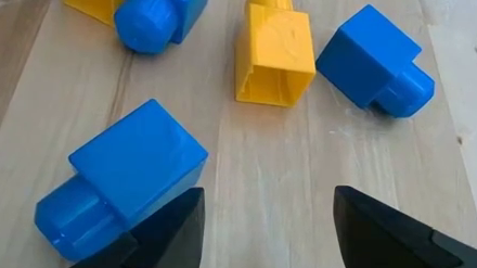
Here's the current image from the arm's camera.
**With the gripper at the image centre, which of its sides is more likely to bump the small blue block at 365,63, left or right? Format: JSON**
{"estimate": "right"}

**If one sentence says the small blue block at 365,63 is not left of centre and another says the small blue block at 365,63 is not right of centre, which sentence is wrong, the second or the first? Format: JSON**
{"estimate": "the second"}

